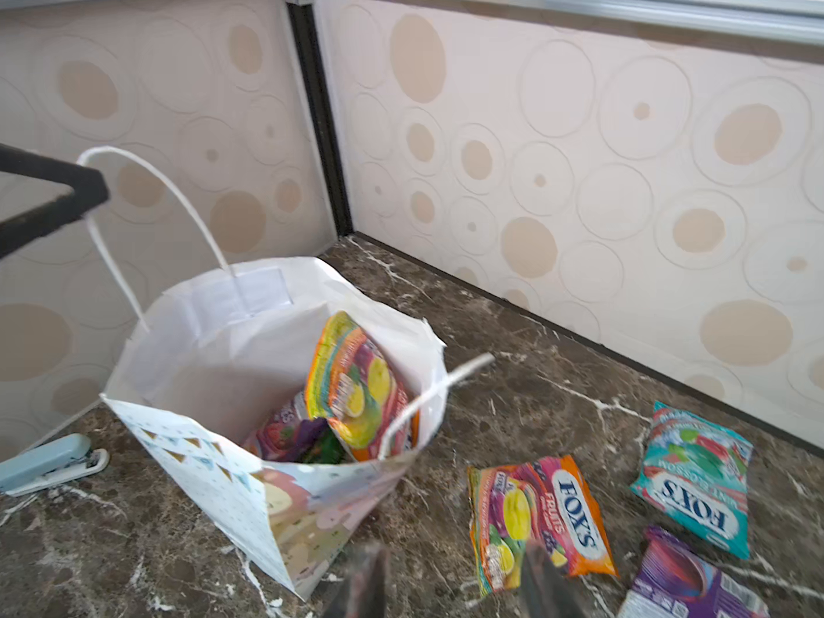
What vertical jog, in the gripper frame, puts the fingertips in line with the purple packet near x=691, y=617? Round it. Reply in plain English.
The TCP, moving up or down in gripper coordinates to center on the purple packet near x=691, y=617, needs to go 31 cm down.
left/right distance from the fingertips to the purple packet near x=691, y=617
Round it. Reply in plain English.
The left-right offset of the purple packet near x=691, y=617 with respect to the end effector is 24 cm right.
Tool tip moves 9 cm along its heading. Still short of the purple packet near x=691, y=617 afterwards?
yes
